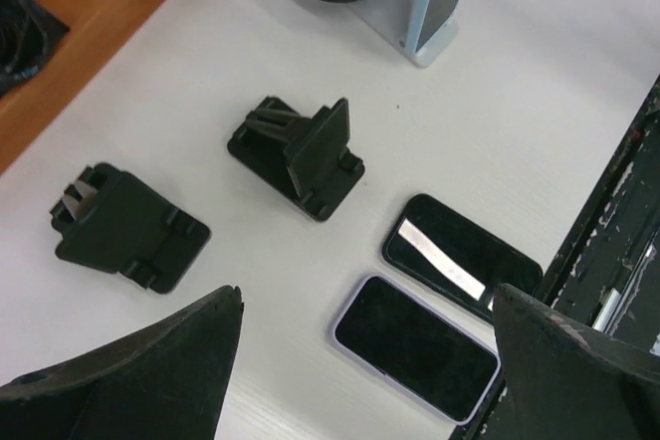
**Please estimate how far the black wedge stand at (289, 145) lies ahead of the gripper tips along its pointing axis.**
17.4 cm

**Report the distance the phone at (403, 341) lies ahead of the fingertips along the gripper's heading.**
9.2 cm

**Tell me whether the black wedge stand at (289, 145) is left or right of the end effector.**
left

**What's the left-right separation from the fingertips to the phone at (403, 341)?**
3.2 cm to the right

